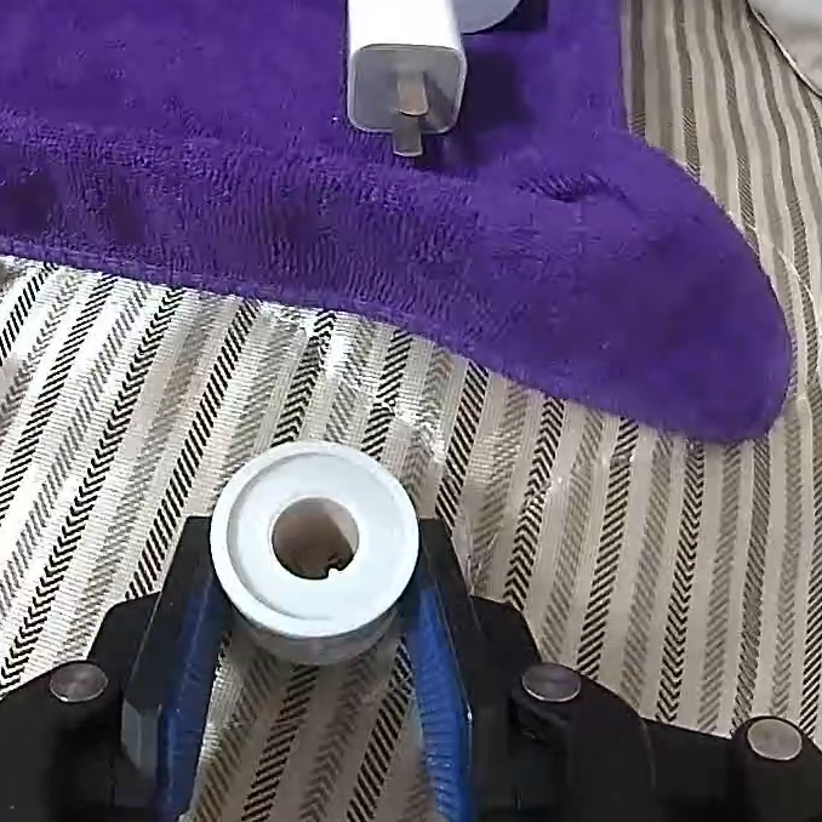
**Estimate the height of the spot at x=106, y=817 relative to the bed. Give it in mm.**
50 mm

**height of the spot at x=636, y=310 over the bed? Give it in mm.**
26 mm

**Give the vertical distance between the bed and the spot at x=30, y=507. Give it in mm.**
0 mm

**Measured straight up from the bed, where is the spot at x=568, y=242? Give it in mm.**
37 mm

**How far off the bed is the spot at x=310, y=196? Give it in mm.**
35 mm

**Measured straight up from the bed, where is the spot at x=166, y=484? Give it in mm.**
0 mm

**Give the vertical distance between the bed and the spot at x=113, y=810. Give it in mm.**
51 mm

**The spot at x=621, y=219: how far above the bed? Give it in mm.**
40 mm

